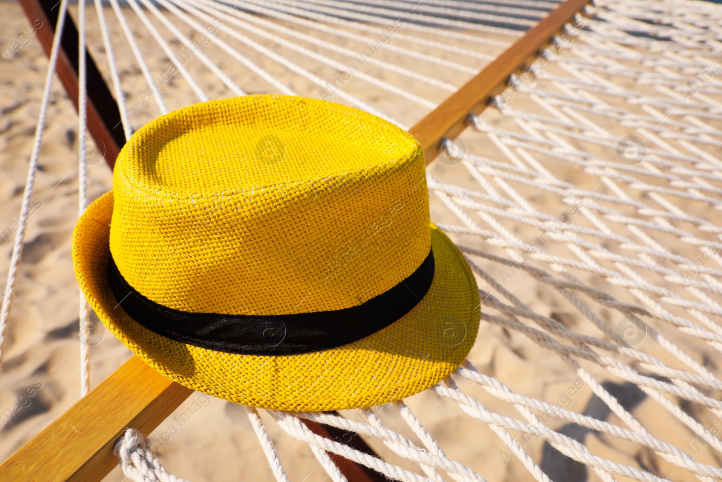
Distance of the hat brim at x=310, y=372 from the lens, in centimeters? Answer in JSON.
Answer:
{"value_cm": 34.9}
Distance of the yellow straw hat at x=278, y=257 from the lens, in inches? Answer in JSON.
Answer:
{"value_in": 12.8}
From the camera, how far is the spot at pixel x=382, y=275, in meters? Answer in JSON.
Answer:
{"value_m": 0.361}
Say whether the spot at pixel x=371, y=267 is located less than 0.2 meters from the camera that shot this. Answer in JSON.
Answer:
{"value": false}
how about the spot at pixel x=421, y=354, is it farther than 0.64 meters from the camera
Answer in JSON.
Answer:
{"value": false}
